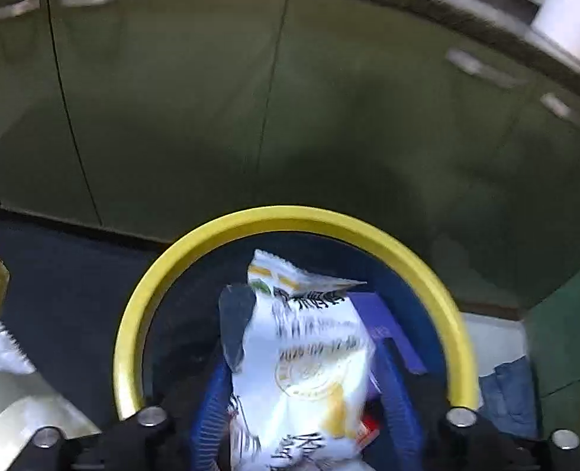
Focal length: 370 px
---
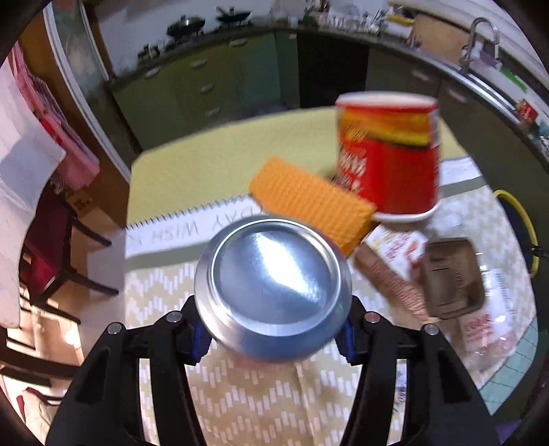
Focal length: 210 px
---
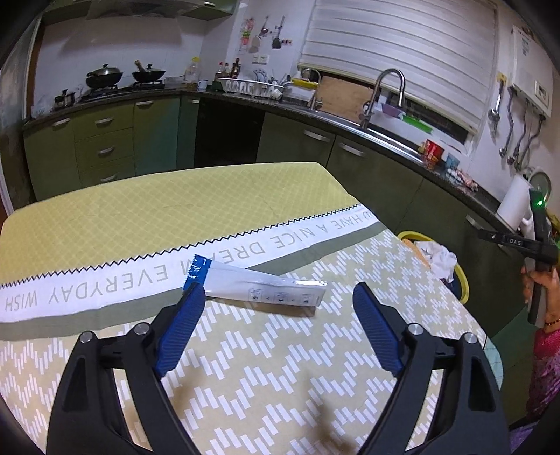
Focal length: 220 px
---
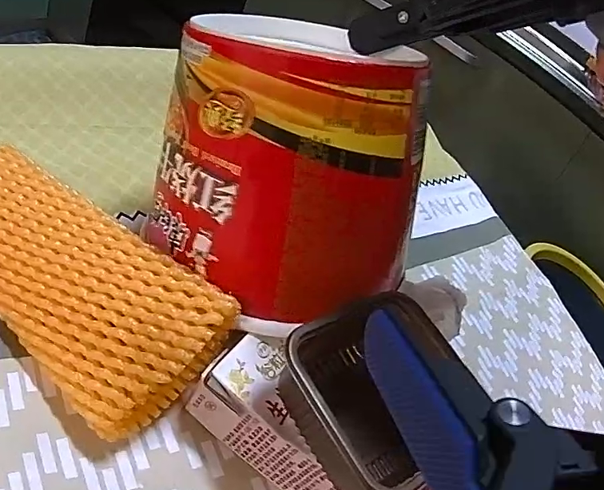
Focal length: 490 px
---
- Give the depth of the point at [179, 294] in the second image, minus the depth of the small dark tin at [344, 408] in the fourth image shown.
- 0.048 m
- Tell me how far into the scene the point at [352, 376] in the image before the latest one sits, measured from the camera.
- 0.146 m
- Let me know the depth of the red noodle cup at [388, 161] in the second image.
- 0.157 m
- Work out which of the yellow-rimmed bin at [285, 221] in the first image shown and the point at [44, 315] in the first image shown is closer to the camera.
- The yellow-rimmed bin at [285, 221] in the first image shown
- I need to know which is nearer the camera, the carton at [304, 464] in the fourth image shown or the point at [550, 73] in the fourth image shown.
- The carton at [304, 464] in the fourth image shown
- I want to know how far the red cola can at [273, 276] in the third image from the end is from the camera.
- 0.081 m
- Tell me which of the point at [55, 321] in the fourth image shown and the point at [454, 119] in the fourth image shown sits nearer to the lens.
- The point at [55, 321] in the fourth image shown
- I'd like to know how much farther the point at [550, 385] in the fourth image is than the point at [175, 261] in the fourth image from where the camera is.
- 0.112 m
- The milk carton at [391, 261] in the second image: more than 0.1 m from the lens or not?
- Yes
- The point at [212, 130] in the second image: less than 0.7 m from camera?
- Yes
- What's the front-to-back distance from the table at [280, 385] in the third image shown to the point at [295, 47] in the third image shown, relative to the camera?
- 1.087 m
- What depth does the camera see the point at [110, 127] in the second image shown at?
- 0.819 m
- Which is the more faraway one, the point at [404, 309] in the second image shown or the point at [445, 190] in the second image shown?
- The point at [445, 190] in the second image shown
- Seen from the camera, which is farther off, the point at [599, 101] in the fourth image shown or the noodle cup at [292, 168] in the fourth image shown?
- The point at [599, 101] in the fourth image shown
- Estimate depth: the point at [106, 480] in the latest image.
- 0.160 m
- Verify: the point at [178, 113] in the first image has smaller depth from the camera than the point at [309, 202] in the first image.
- Yes
